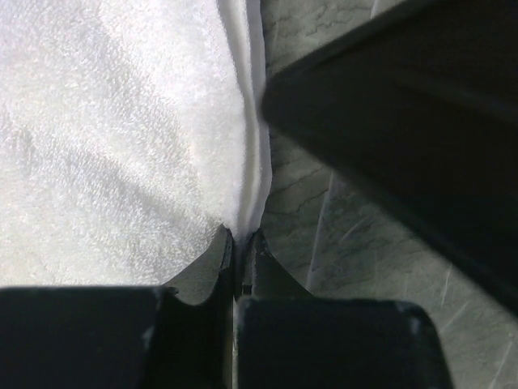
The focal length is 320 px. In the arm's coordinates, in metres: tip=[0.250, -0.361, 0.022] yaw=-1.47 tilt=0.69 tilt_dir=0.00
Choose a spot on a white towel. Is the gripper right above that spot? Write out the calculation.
White towel: at (135, 147)
Spot straight below the gripper: (244, 227)
Gap right in the picture ≈ -0.051 m
Gap up in the picture ≈ 0.039 m
Picture right, in the arm's axes = (cos(yaw), sin(yaw)) = (cos(-1.47), sin(-1.47)) = (0.101, -0.995)
Picture up, in the arm's axes = (-sin(yaw), cos(yaw)) = (0.995, 0.101)
Move = gap right × picture right + gap up × picture up = -0.051 × (0.101, -0.995) + 0.039 × (0.995, 0.101) = (0.034, 0.055) m
Goal = tip + move = (0.250, -0.361) + (0.034, 0.055) = (0.284, -0.306) m
Length of the move = √(0.034² + 0.055²) = 0.065 m
Lined up (within 0.02 m)? 0.065 ≥ 0.02, so no
